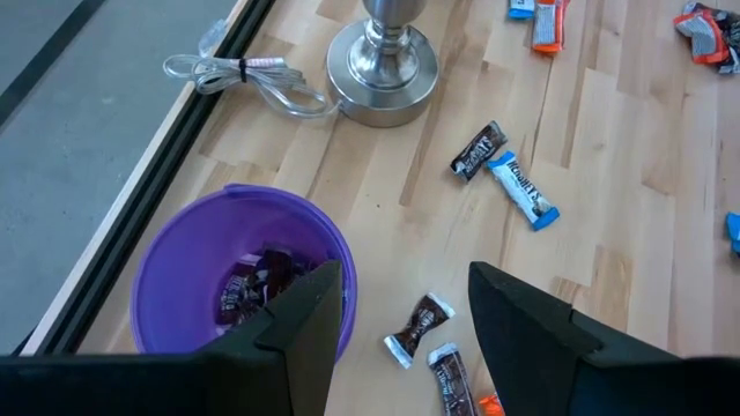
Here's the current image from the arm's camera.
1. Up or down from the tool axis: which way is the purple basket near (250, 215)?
down
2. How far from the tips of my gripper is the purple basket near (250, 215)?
221 mm
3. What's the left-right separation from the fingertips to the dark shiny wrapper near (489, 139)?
119 mm right
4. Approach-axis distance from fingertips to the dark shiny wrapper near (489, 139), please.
325 mm
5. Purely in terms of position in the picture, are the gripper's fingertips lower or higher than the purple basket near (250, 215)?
lower
